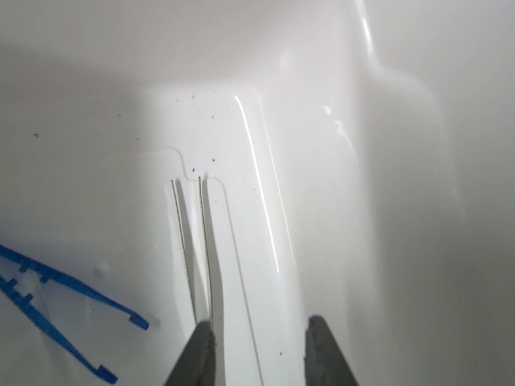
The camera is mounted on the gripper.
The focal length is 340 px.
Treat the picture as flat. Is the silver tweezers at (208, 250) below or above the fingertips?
above

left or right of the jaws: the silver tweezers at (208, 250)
left

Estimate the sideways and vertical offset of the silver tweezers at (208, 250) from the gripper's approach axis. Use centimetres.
left: 2.4 cm; down: 4.3 cm

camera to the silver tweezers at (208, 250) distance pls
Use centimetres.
18.5 cm

